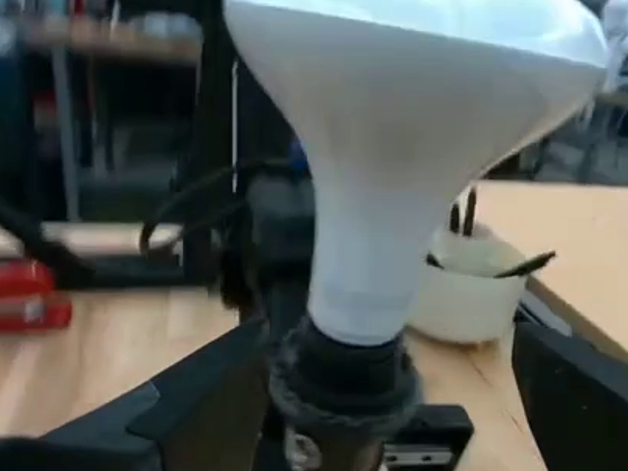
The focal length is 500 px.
How far apart are the surface at (x=414, y=383) and the surface at (x=110, y=254) in real space, point to point (cm)? Round it. Answer in a sentence.
My estimate is 49cm.
Tell me how far into the scene the surface at (x=366, y=44) sits, measured from the camera. [cm] Round it. Answer in a sentence.
It's 12cm away.
Relative to the camera, is the surface at (x=577, y=296) farther off than the surface at (x=14, y=110)? Yes or no?
No.
From the camera, how far is the surface at (x=397, y=398) (cm)? Round it. Answer in a sentence.
I'd say 17cm.
Give the depth of the surface at (x=110, y=254) relative to the camera. [cm] Round it. Tell me briefly.
Close to 59cm.
For this image, determine the depth of the surface at (x=414, y=383). [cm] Round it. Tell me briefly.
Roughly 18cm from the viewpoint.
